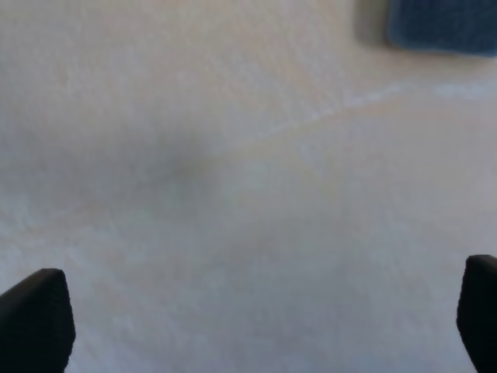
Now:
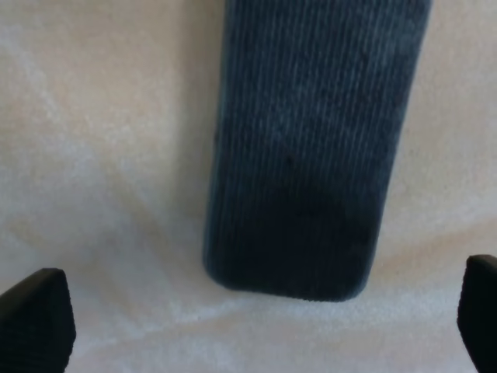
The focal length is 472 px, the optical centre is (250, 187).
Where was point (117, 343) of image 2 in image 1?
[308, 130]
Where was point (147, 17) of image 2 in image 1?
out of view
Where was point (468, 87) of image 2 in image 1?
out of view
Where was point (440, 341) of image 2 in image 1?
out of view
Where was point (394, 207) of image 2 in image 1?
out of view
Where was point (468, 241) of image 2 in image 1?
out of view
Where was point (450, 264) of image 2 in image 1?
out of view
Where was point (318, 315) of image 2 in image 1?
[472, 103]
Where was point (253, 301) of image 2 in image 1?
[420, 91]
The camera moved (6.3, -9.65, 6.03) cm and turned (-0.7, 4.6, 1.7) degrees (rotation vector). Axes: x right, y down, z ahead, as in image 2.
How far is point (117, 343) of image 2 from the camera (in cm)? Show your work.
Same point in image 1: (308, 130)
Lens distortion: small
Corrected for the turn = (308, 130) rotated by (0.7, -4.6, -1.7) degrees = (268, 123)
Parallax in y = 123 - 343 = -220 px
Pixels from centre = 123 - 187 = -64 px
Depth = (focal length * move down - pixels from centre * move ahead) / parallax = (472 * (-9.65) - (-64) * 6.03) / (-220) = (-4554.8 - (-385.92)) / (-220) = -4168.88 / (-220) = 18.9 cm
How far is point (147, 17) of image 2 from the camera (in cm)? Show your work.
Same point in image 1: out of view, so can't triangulate
Depth by eye ~ 15.5 cm
